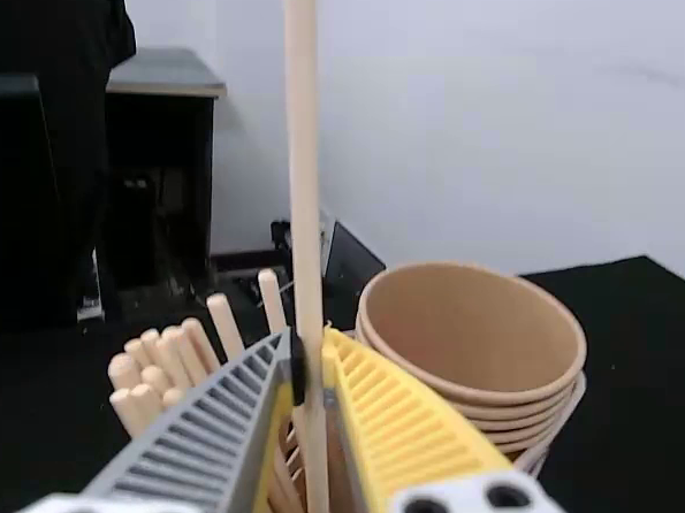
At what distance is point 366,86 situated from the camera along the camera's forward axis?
4.134ft

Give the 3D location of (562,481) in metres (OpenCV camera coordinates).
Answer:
(0.149, 0.152, 0.358)

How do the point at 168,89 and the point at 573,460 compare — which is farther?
the point at 168,89

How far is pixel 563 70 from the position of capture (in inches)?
30.98

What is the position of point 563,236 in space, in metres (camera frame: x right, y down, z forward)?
(0.350, -0.032, 0.835)

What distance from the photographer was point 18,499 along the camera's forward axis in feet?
0.988

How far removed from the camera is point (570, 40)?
2.520 ft

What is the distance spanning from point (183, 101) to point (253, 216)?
18.49 inches

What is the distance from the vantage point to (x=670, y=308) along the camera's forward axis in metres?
0.593

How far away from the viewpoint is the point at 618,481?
367 millimetres

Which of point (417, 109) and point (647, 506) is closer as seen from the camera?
point (647, 506)

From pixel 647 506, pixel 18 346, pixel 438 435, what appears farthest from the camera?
pixel 18 346

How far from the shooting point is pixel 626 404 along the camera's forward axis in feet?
1.445

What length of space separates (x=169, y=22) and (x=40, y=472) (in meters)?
1.550

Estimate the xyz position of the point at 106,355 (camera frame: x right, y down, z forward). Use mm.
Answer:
(-184, 77, 409)

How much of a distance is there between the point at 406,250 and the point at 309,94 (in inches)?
44.29

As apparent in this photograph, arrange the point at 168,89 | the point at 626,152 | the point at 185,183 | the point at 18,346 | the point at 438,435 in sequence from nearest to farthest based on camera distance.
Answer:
the point at 438,435 → the point at 18,346 → the point at 626,152 → the point at 168,89 → the point at 185,183

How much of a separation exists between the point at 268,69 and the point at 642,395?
1386 millimetres

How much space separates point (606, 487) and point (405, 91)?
928mm

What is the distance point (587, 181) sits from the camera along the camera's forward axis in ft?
2.567

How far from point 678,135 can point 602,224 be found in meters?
0.160

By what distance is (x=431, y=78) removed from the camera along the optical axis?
1.053m

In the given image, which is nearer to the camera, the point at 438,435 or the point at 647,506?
the point at 438,435
